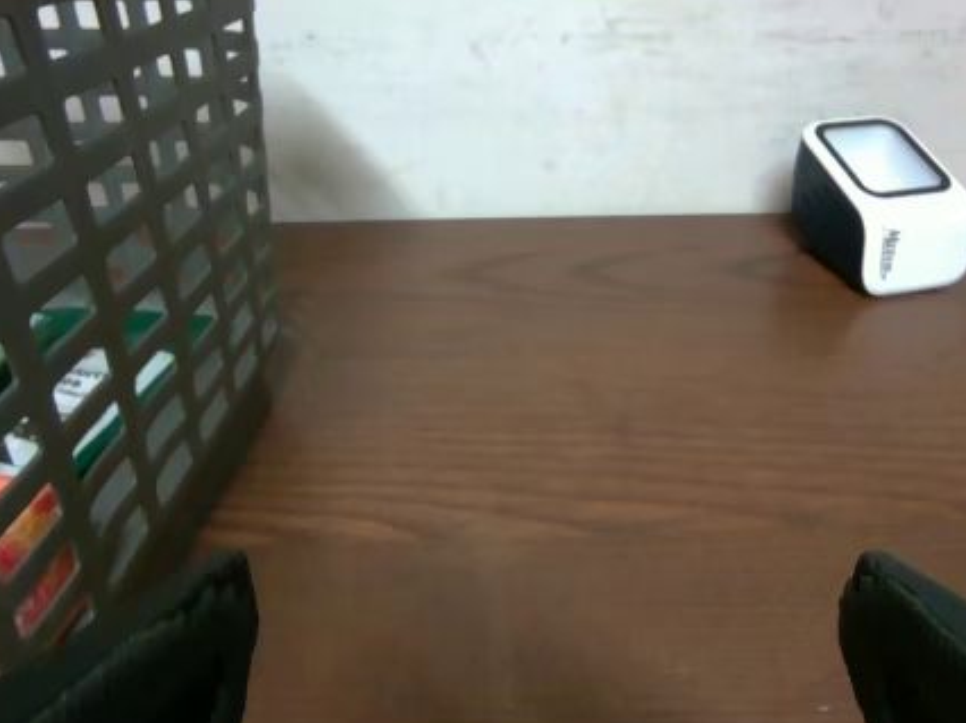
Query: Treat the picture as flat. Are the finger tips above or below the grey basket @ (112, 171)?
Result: Below.
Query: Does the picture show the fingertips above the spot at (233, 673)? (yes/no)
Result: Yes.
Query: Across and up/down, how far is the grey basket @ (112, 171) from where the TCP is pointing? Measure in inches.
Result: Left: 5.4in, up: 0.6in.
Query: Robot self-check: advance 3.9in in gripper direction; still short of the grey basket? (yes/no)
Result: Yes.
